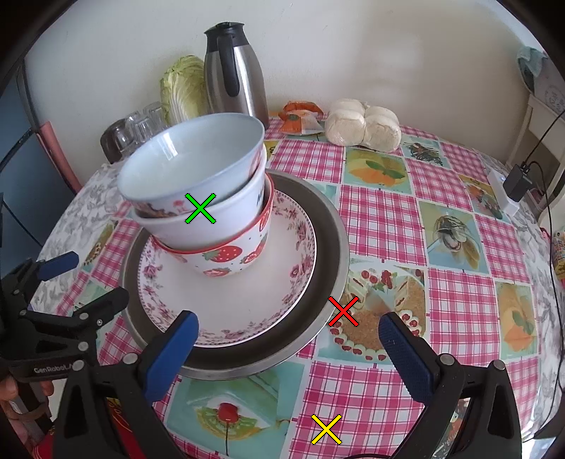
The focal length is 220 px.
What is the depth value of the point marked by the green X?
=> 11.8 centimeters.
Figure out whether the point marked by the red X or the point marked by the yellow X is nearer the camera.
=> The point marked by the yellow X.
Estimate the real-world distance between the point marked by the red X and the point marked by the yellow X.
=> 12.2 centimeters.
